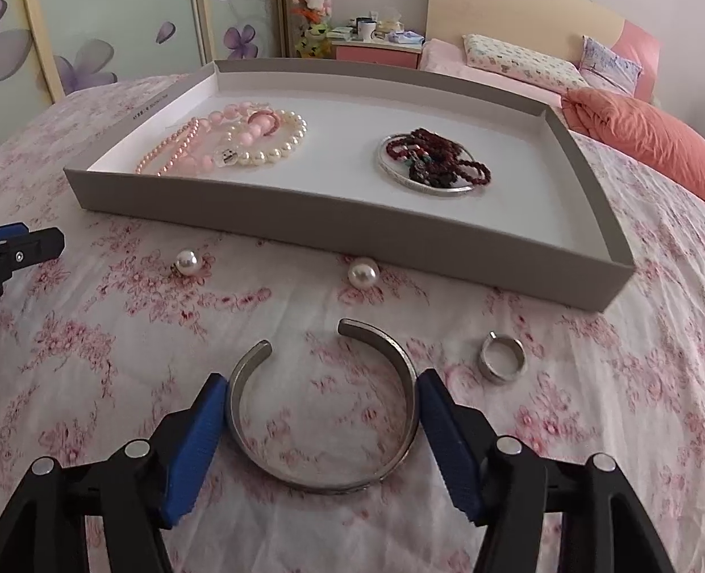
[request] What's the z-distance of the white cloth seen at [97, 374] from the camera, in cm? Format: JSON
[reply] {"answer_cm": 11.8}
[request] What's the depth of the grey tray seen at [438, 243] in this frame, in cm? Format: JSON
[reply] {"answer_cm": 14.3}
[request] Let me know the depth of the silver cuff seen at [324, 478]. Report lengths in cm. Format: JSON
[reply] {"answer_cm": 10.4}
